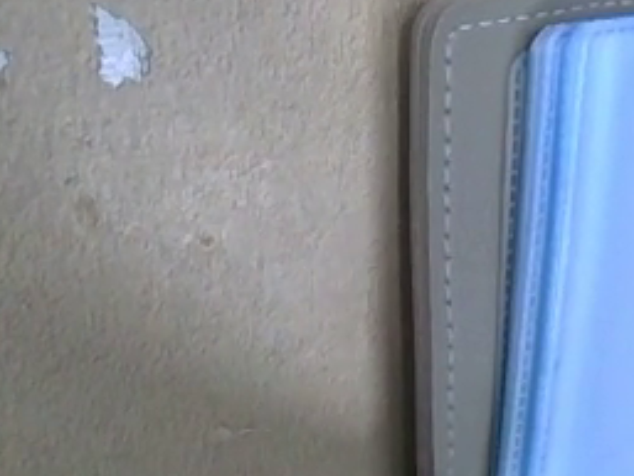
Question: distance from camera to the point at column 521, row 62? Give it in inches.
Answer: I'd say 4.9 inches.

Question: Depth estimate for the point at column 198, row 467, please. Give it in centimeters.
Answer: 12.7 centimeters from the camera.

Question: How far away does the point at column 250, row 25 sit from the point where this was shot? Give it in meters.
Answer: I'd estimate 0.113 meters.

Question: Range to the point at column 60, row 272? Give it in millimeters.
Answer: 111 millimeters from the camera.

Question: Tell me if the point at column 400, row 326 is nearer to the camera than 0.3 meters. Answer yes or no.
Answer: Yes.

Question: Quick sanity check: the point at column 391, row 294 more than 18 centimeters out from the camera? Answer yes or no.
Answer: No.

